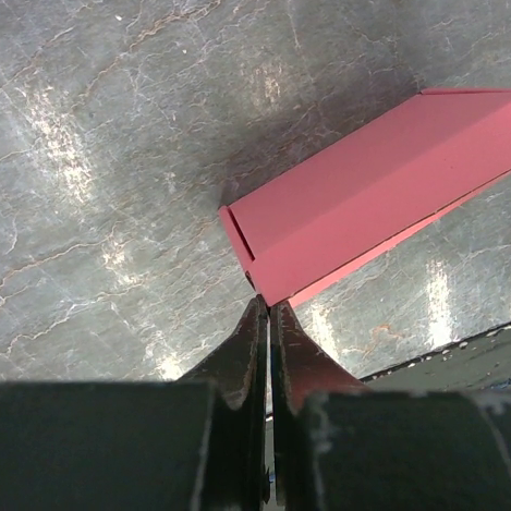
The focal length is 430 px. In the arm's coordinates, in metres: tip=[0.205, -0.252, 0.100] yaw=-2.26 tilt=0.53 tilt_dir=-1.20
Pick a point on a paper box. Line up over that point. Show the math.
Paper box: at (354, 199)
Where the gripper would land: (224, 222)
Gap right in the image ≈ 0.034 m
Gap up in the image ≈ 0.032 m
Image right, in the arm's axes = (cos(yaw), sin(yaw)) = (cos(-2.26), sin(-2.26)) = (-0.636, -0.772)
Image up, in the arm's axes = (-sin(yaw), cos(yaw)) = (0.772, -0.636)
Move = gap right × image right + gap up × image up = 0.034 × (-0.636, -0.772) + 0.032 × (0.772, -0.636) = (0.003, -0.047) m
New position = tip + move = (0.205, -0.252) + (0.003, -0.047) = (0.208, -0.299) m
Length of the move = √(0.003² + (-0.047)²) = 0.047 m
Already lined up (within 0.02 m)? 0.047 ≥ 0.02, so no
